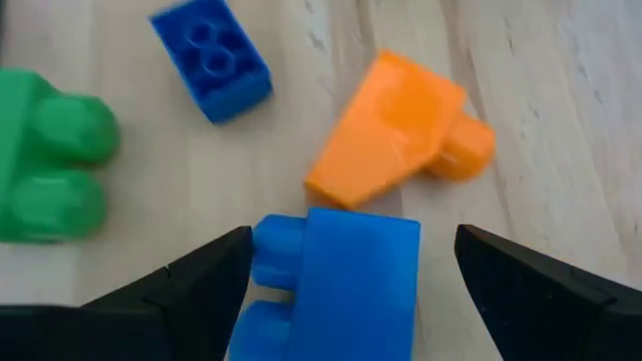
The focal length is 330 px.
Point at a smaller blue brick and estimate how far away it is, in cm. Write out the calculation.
Pixel: (210, 58)
Edges: (180, 73), (246, 36)
Size in pixels = √((246 - 180)² + (73 - 36)²) = 76 px
Real size ≈ 3.2 cm
Distance from the camera = focal length × real size / size in pixels = 330 × 3.2 / 76 = 13.9 cm
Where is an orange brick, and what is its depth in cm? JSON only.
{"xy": [395, 130], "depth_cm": 11.8}
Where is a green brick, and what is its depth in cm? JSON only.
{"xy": [50, 164], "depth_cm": 12.4}
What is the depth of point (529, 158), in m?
0.15
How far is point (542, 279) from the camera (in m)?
0.07
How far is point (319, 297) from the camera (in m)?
0.10
